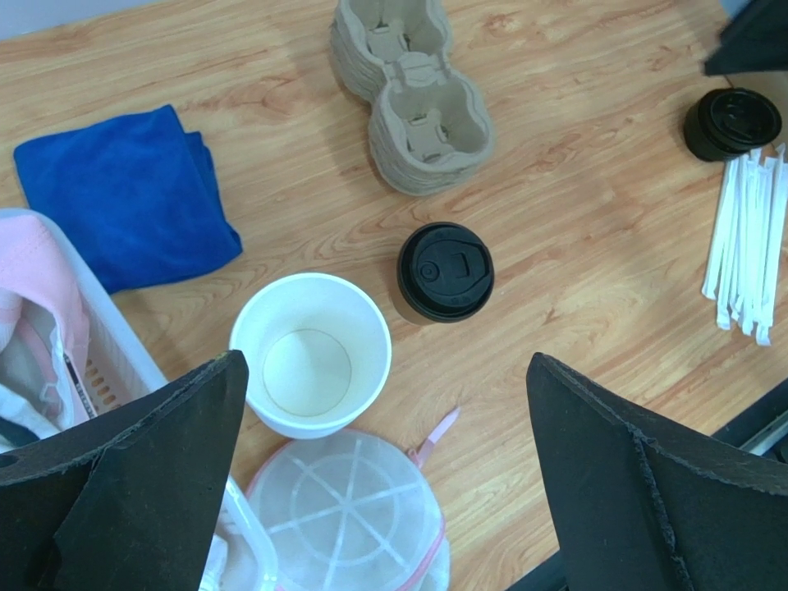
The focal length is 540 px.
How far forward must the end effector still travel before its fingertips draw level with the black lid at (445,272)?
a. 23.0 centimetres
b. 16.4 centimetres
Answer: a
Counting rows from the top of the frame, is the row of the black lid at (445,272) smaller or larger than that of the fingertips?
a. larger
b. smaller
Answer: b
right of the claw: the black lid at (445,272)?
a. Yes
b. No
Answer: a
